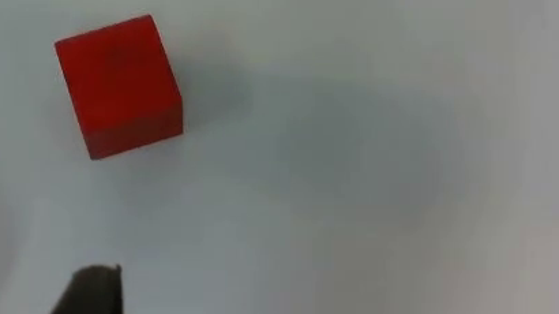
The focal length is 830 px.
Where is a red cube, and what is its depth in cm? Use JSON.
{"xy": [124, 94], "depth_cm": 38.2}
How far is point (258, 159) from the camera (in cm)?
42.0
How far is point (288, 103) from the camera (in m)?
0.432
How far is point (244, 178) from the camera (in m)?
0.417
